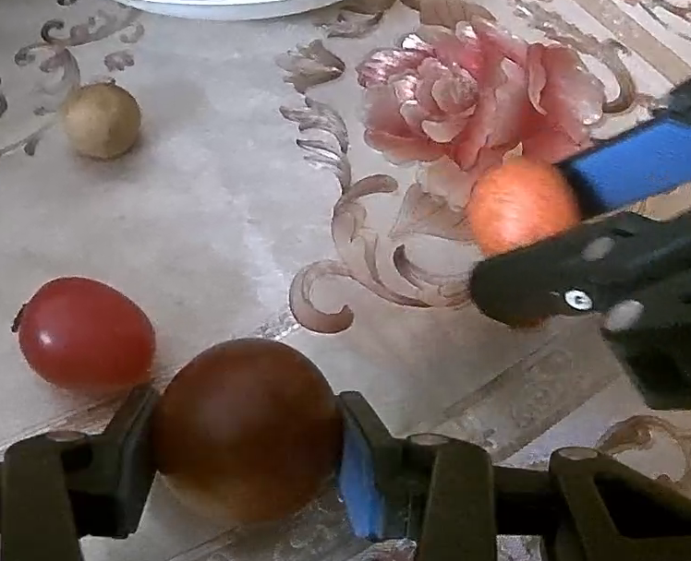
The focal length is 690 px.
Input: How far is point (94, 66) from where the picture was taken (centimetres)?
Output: About 24.5 cm.
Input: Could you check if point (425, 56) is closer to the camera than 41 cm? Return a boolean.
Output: True
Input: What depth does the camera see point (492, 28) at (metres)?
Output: I'd estimate 0.270 m.
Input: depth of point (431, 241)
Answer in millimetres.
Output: About 211 mm from the camera.
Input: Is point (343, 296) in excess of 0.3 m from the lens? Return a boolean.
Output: False
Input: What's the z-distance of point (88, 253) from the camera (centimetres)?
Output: 19.9 cm or so.
